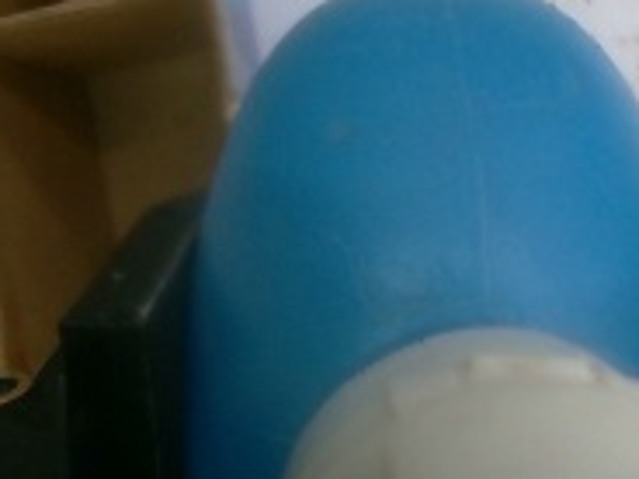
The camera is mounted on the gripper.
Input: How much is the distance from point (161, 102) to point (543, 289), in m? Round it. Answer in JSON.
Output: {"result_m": 0.35}
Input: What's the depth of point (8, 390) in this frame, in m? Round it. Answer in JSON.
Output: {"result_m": 0.08}
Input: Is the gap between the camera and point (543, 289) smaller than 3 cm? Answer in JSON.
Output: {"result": false}
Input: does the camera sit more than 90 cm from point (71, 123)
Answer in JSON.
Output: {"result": false}
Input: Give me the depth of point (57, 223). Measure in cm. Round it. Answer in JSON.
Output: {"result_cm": 33}
